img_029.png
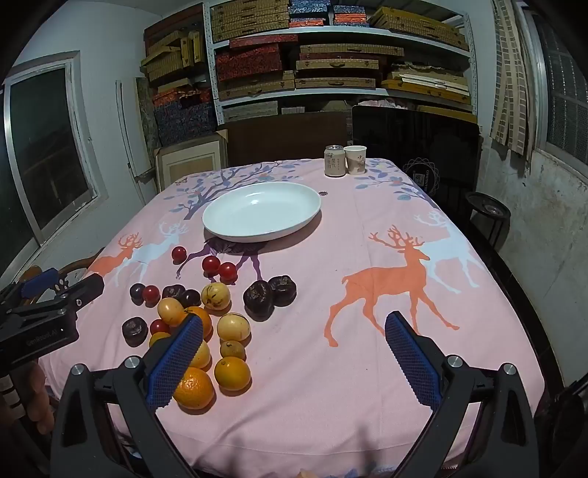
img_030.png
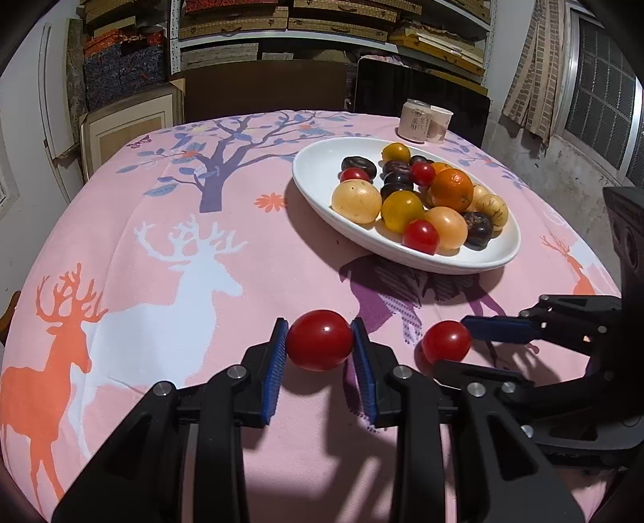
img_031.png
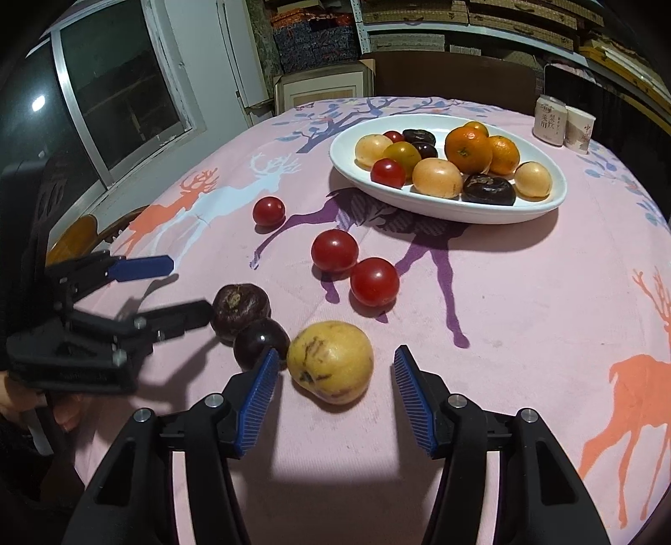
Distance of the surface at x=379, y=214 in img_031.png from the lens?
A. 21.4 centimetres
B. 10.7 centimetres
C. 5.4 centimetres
A
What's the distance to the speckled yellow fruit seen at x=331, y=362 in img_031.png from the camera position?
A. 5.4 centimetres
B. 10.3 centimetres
B
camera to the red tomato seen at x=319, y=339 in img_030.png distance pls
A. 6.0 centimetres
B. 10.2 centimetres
B
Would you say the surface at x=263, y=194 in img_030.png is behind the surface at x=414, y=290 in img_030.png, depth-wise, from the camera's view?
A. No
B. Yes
B
